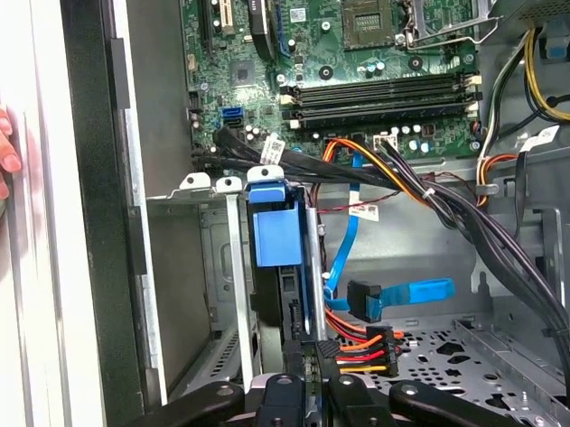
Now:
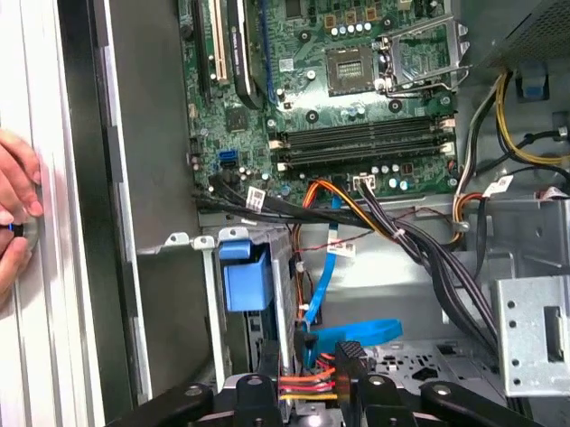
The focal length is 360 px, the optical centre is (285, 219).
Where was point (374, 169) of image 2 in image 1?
[394, 129]
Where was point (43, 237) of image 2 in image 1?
[11, 207]
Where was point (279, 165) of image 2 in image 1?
[292, 122]
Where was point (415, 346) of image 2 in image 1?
[431, 322]
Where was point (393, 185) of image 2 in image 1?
[413, 147]
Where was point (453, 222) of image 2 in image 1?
[478, 186]
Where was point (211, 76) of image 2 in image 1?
[214, 23]
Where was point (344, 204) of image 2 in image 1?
[367, 162]
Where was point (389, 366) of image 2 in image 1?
[409, 343]
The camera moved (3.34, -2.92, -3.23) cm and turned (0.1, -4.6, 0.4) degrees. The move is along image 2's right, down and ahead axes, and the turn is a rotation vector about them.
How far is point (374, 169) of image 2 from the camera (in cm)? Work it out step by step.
Match in image 1: (394, 129)
Lens distortion: small
With the camera's turn undone = (394, 129) rotated by (-0.1, 4.6, -0.4) degrees = (426, 126)
Disparity in x = 426 − 374 = 52 px
Pixels from centre = 426 − 285 = 141 px
Depth = (focal length × move right − pixels from centre × move ahead) / disparity = (360 × 3.34 − 141 × (-3.23)) / 52 = (1202.4 − (-455.43)) / 52 = 1657.83 / 52 = 31.9 cm
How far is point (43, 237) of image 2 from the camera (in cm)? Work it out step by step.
Match in image 1: (11, 207)
Lens distortion: small
With the camera's turn undone = (11, 207) rotated by (-0.1, 4.6, -0.4) degrees = (54, 210)
Disparity in y = 210 − 237 = -27 px
Pixels from centre = 210 − 219 = -9 px
Depth = (focal length × move down − pixels from centre × move ahead) / disparity = (360 × (-2.92) − (-9) × (-3.23)) / (-27) = (-1051.2 − 29.07) / (-27) = -1080.27 / (-27) = 40.0 cm
